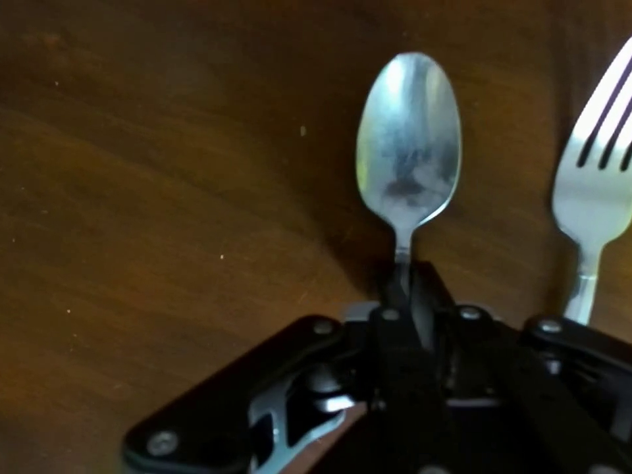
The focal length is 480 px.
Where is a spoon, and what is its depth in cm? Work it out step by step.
Pixel: (408, 133)
Opposite edges: (356, 171), (457, 177)
Size in the image = sqrt((457 - 356)^2 + (177 - 171)^2) = 101 px
True size: about 3.4 cm
Depth = focal length * true size / size in the image = 480 * 3.4 / 101 = 16.2 cm
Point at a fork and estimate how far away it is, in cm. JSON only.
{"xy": [604, 157], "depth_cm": 15.9}
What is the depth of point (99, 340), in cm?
18.7
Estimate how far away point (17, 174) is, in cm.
17.5
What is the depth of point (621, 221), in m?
0.163
